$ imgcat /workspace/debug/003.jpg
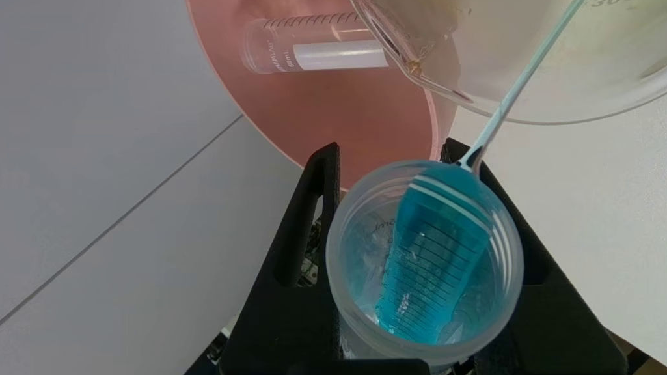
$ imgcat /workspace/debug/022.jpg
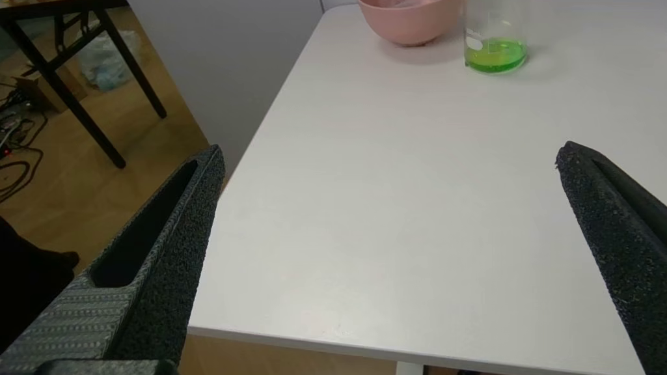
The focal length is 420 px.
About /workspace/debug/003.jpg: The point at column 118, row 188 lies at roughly 344mm from the camera.
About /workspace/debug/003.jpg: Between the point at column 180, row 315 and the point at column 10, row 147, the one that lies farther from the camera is the point at column 180, row 315.
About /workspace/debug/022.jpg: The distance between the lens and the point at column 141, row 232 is 91mm.
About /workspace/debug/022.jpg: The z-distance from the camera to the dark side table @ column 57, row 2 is 1222mm.
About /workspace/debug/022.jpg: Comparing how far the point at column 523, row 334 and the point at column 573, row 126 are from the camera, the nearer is the point at column 523, row 334.
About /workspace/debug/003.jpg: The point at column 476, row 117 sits 263mm from the camera.
